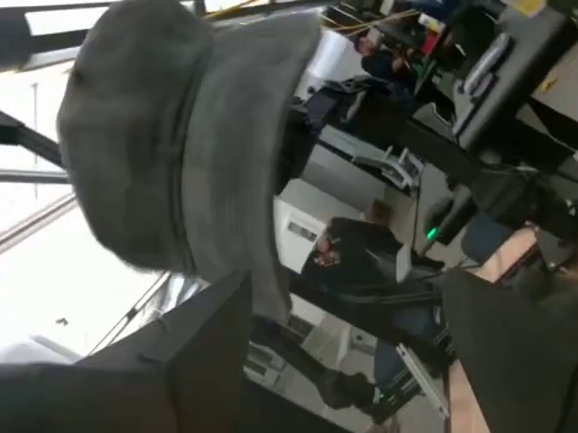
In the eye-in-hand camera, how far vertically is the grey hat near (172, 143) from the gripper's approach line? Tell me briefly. Just 17 mm up.
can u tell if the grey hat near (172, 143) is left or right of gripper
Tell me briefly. From what I can see, left.
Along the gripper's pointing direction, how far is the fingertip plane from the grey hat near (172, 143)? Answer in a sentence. That'd be 136 mm.
